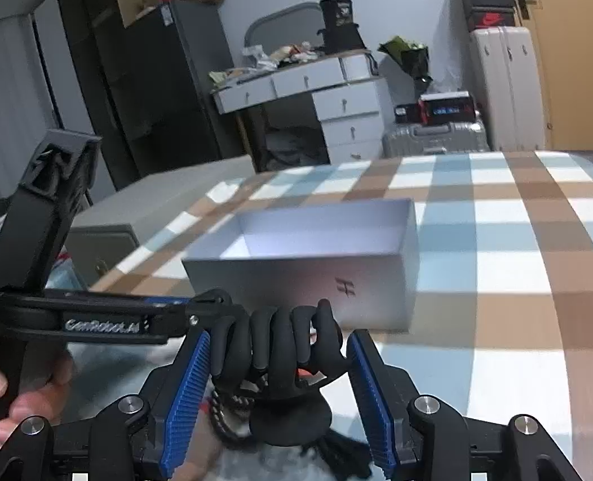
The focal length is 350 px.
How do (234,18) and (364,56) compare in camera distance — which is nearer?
(364,56)

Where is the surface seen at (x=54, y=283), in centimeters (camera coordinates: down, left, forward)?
(11.7, 66.5, 78.5)

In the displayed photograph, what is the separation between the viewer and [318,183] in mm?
610

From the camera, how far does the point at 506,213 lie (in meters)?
0.342

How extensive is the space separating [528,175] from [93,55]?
2.955m

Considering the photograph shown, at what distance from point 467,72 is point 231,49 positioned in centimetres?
159.0

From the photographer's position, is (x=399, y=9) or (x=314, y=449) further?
(x=399, y=9)

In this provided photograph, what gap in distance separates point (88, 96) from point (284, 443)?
3.150 metres

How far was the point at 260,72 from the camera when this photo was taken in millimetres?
1772

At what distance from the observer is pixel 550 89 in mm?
1508

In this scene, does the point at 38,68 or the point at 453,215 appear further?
the point at 38,68

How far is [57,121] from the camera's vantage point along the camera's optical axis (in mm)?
2574

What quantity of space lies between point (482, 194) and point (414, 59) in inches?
61.55

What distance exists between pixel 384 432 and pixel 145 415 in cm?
5.6

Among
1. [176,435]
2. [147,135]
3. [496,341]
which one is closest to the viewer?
[176,435]

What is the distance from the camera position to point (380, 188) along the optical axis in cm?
50.6

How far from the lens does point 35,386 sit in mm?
130

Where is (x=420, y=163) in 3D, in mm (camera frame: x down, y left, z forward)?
(-137, -220, 580)

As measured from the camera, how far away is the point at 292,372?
0.321 ft

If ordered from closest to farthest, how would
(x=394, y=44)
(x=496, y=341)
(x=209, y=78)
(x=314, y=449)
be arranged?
(x=314, y=449)
(x=496, y=341)
(x=394, y=44)
(x=209, y=78)

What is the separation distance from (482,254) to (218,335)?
26.8cm

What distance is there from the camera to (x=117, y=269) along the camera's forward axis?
0.464 m

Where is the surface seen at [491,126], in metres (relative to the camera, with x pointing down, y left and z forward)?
(-0.532, -0.911, 1.378)
